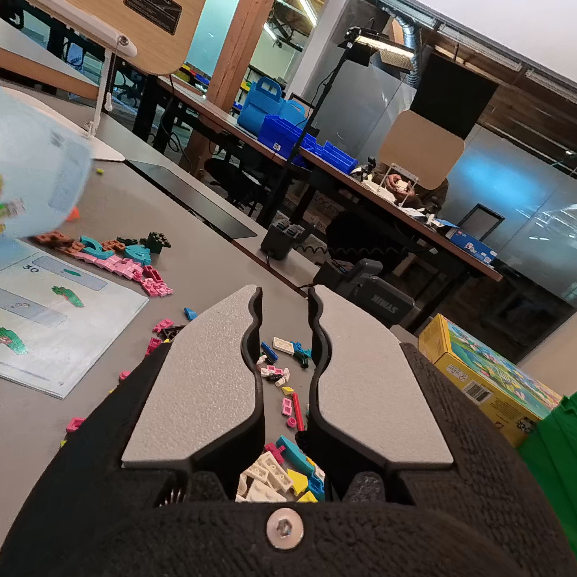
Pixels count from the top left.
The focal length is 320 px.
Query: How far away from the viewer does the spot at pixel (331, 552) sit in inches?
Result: 1.8 in
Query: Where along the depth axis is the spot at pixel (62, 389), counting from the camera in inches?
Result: 7.3 in
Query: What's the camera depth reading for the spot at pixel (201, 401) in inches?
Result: 2.9 in
